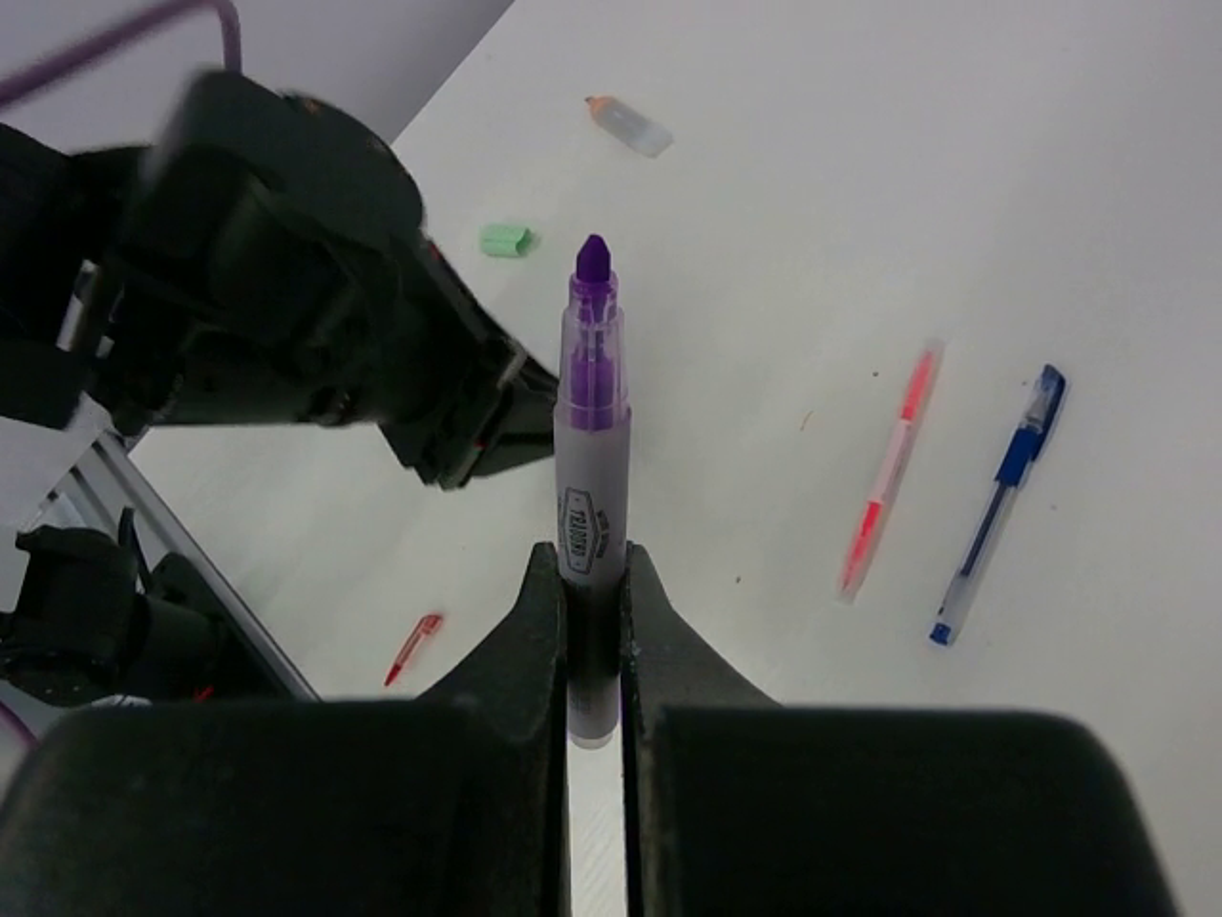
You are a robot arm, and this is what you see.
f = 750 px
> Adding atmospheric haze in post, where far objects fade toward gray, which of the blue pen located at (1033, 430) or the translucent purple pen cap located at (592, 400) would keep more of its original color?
the translucent purple pen cap
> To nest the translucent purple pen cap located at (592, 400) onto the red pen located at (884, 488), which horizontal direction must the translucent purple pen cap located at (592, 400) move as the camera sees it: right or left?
right
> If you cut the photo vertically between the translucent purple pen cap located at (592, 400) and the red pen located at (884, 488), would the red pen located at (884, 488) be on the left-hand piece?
no
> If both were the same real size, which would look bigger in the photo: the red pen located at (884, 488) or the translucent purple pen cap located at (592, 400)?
the translucent purple pen cap
